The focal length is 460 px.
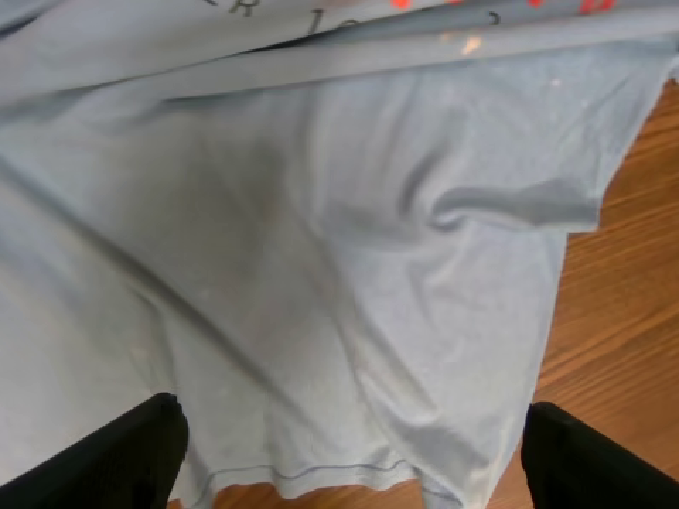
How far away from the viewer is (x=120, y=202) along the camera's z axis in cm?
26.1

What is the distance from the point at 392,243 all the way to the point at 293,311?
0.076 m

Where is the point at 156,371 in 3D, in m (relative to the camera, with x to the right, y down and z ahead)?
(-0.119, 0.076, 0.301)

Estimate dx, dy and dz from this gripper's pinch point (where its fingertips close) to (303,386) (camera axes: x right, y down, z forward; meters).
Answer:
(-0.027, 0.056, 0.220)

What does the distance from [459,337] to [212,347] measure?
16.3 cm

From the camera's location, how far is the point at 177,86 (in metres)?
0.242

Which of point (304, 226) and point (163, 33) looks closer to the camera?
point (163, 33)

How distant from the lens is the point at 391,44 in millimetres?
242

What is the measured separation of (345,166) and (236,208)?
67 mm

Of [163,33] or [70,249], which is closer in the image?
[163,33]

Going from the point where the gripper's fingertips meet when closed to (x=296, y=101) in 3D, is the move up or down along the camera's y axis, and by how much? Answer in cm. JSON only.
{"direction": "up", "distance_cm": 11.7}

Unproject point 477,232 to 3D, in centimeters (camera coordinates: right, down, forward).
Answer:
(8.6, -1.4, 28.4)

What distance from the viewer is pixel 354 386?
31.8 cm

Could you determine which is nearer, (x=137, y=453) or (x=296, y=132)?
(x=137, y=453)

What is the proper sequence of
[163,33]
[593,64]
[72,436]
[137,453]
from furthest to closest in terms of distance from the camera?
[72,436] → [593,64] → [163,33] → [137,453]

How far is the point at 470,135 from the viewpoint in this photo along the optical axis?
0.860ft

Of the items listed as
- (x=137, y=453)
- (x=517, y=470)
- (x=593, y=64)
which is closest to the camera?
(x=137, y=453)

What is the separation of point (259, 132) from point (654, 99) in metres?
0.231

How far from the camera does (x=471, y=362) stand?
1.043 ft

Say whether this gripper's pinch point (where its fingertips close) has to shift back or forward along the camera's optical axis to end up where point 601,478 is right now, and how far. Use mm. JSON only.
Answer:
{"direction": "back", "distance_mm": 30}

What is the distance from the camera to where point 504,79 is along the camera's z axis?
0.252 m

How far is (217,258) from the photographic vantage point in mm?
277

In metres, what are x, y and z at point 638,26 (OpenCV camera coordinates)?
(0.166, -0.127, 0.247)

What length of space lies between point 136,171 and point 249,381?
15.0 cm

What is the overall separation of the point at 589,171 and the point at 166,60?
0.817ft

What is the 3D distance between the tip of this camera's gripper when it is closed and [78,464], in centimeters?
4.9

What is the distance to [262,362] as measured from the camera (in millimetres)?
305
